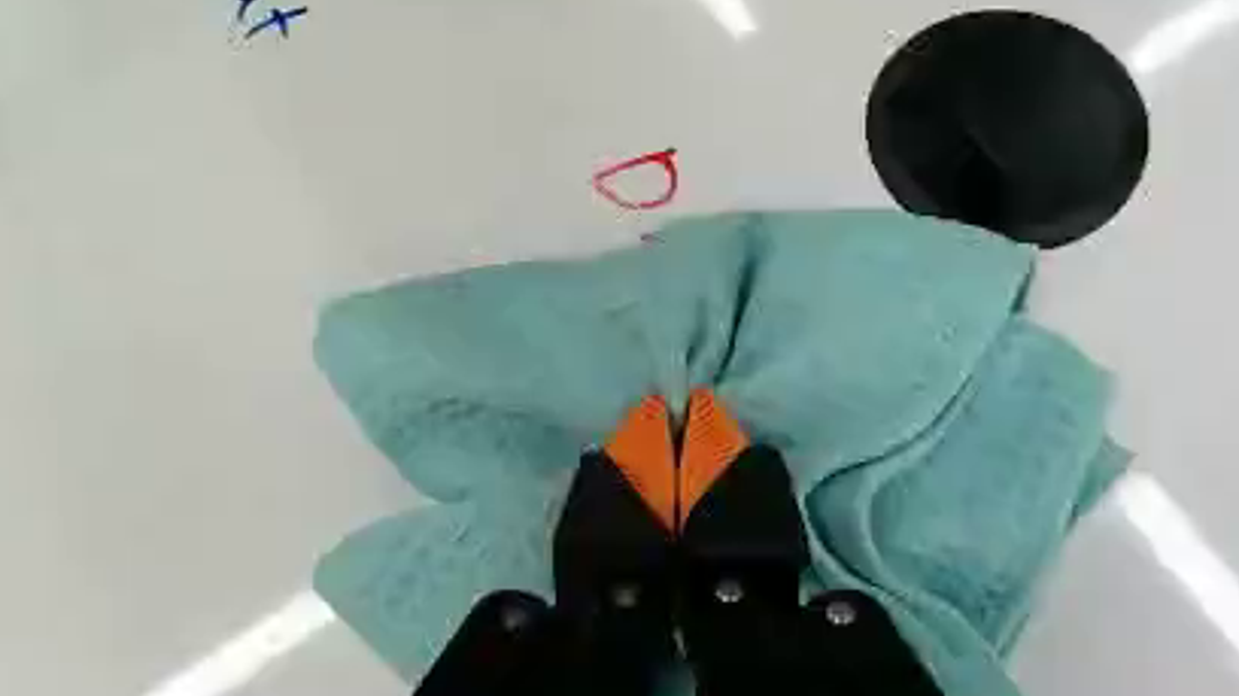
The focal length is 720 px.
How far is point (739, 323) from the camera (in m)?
0.212
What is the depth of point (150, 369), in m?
0.255
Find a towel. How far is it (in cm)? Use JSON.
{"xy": [885, 363], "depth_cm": 20.1}
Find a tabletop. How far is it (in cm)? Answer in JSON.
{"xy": [34, 454], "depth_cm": 25.1}
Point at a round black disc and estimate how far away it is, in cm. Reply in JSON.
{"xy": [1006, 123], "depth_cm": 23.8}
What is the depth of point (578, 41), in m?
0.272
